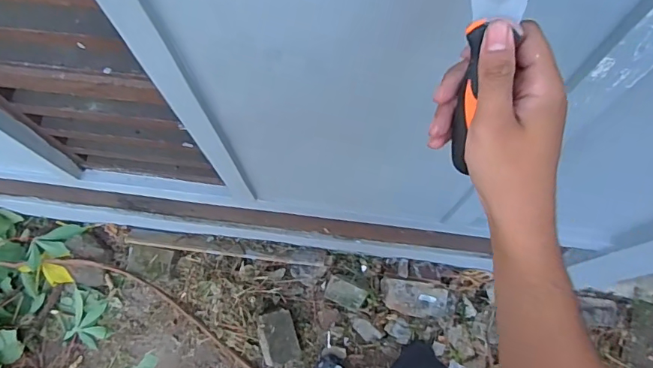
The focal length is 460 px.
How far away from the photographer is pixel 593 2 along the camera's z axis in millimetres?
386

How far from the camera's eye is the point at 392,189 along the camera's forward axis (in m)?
1.013

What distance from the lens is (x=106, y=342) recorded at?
1547 mm

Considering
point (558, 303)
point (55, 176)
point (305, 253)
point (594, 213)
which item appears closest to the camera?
point (558, 303)

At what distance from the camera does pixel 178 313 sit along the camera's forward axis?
60.64 inches

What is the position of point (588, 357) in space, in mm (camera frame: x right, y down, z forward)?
(208, 138, 367)

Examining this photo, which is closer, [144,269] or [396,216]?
[396,216]

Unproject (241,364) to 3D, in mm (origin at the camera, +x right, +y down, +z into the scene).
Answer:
(-280, 594, 1499)

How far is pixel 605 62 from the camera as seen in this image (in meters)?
0.441

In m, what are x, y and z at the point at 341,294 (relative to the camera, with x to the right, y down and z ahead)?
(0.046, 0.350, 1.462)

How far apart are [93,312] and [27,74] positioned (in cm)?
108.7

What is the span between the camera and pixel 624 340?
1.525 meters

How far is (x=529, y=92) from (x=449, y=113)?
60 millimetres

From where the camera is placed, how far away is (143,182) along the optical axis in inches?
43.11

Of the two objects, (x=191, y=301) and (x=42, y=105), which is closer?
(x=42, y=105)

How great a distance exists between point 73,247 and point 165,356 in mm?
490

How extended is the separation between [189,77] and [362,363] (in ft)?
4.023

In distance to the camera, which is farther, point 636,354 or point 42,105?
point 636,354

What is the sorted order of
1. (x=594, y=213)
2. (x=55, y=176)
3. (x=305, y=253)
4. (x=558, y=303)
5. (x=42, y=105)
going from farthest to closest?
(x=305, y=253), (x=55, y=176), (x=594, y=213), (x=42, y=105), (x=558, y=303)

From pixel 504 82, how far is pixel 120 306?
158.0 centimetres

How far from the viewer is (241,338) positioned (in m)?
1.496

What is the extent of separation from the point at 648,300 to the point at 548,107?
162.1 cm

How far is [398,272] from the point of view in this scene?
4.924 ft
